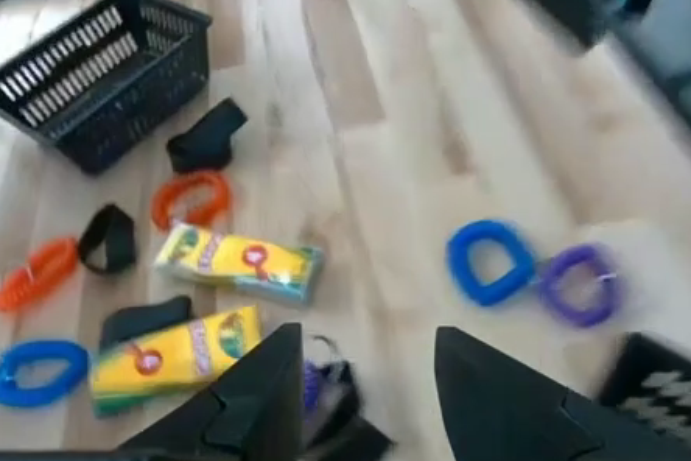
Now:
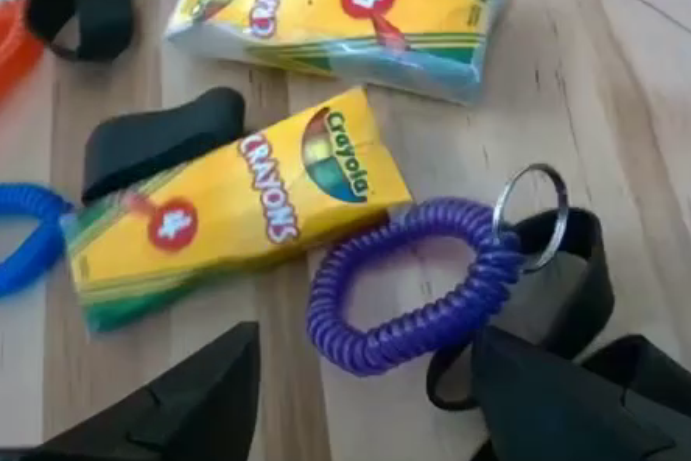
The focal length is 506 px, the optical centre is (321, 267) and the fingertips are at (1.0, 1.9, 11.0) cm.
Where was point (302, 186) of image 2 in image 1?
[215, 349]
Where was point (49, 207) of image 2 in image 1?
[76, 355]
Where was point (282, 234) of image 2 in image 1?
[203, 371]
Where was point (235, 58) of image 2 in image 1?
[189, 279]
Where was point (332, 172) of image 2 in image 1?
[231, 344]
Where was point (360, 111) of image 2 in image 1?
[251, 315]
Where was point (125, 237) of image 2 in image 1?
[123, 366]
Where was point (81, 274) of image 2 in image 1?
[97, 388]
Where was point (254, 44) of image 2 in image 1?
[199, 274]
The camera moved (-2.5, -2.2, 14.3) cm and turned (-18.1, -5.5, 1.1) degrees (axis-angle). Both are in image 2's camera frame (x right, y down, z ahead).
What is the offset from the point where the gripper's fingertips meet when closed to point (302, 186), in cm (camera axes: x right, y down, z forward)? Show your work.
In image 1: (215, 349)
Lens distortion: small
With the camera's turn undone = (215, 349) rotated by (18.1, 5.5, -1.1) degrees = (265, 189)
Disparity in x = 265 - 302 = -37 px
Pixels from centre = 265 - 321 = -56 px
Depth = (focal length · move right - pixels from centre · move ahead) / disparity = (506 · (-2.5) - (-56) · 14.3) / (-37) = (-1265 - (-800.8)) / (-37) = -464.2 / (-37) = 12.5 cm
Right of the camera = (x - centre x) · depth / focal length = (302 - 321) · 12.5 / 506 = -0.5 cm
Down from the camera = (y - centre y) · depth / focal length = (186 - 267) · 12.5 / 506 = -2.0 cm
Offset = (right, down, depth) - fingertips = (-0.5, -2.0, 12.5) - (1.0, 1.9, 11.0) = (-1.5, -3.9, 1.5) cm
Between the fingers? no
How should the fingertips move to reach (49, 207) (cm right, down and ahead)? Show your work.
In image 1: (76, 355)
Lens distortion: small
With the camera's turn undone = (76, 355) rotated by (18.1, 5.5, -1.1) degrees = (135, 197)
Disparity in x = 135 - 49 = 86 px
Pixels from centre = 135 - 321 = -186 px
Depth = (focal length · move right - pixels from centre · move ahead) / disparity = (506 · (-2.5) - (-186) · 14.3) / 86 = (-1265 - (-2659.8)) / 86 = 1394.8 / 86 = 16.2 cm
Right of the camera = (x - centre x) · depth / focal length = (49 - 321) · 16.2 / 506 = -8.7 cm
Down from the camera = (y - centre y) · depth / focal length = (207 - 267) · 16.2 / 506 = -1.9 cm
Offset = (right, down, depth) - fingertips = (-8.7, -1.9, 16.2) - (1.0, 1.9, 11.0) = (-9.7, -3.8, 5.2) cm
Between the fingers? no
